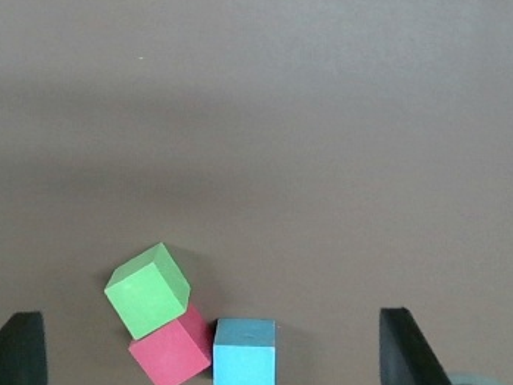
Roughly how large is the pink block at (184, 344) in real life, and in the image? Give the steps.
Real size ≈ 7.7 cm
Opposite edges: (145, 371), (209, 328)
Apparent size = sqrt((209 - 145)^2 + (371 - 328)^2) = 77 px
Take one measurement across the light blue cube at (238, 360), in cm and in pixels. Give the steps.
Real size ≈ 6.1 cm
Opposite edges: (213, 360), (275, 360)
Apparent size = 275 - 213 = 62 px
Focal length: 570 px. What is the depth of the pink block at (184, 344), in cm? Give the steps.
Depth = focal length * real size / apparent size = 570 * 7.7 / 77 = 57.0 cm
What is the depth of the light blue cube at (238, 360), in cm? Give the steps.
Depth = focal length * real size / apparent size = 570 * 6.1 / 62 = 56.1 cm
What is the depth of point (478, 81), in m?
0.585
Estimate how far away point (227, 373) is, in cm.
56.6
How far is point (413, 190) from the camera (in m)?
0.598
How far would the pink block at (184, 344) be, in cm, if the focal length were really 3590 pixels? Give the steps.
Depth = focal length * real size / apparent size = 3590 * 7.7 / 77 = 359.0 cm
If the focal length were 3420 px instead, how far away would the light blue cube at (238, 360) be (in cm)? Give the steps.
Depth = focal length * real size / apparent size = 3420 * 6.1 / 62 = 336.5 cm
